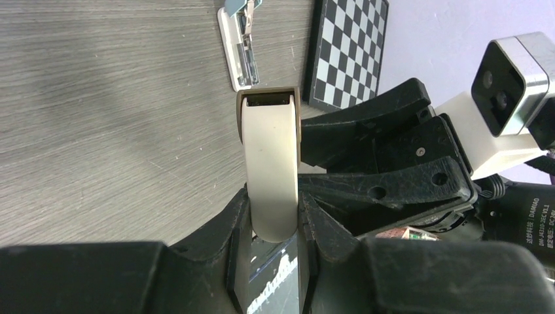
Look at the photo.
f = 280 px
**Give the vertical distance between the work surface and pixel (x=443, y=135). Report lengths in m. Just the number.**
0.264

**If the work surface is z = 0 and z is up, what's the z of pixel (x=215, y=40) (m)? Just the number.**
0.000

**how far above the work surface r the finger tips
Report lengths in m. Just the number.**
0.201

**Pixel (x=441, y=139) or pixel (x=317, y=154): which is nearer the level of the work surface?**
pixel (x=317, y=154)

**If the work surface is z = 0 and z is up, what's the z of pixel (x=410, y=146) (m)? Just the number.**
0.246

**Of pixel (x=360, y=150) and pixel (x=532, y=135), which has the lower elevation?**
pixel (x=360, y=150)

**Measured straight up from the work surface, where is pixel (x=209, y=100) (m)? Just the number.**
0.000

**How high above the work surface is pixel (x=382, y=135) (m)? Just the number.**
0.224

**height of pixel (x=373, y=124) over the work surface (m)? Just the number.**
0.222

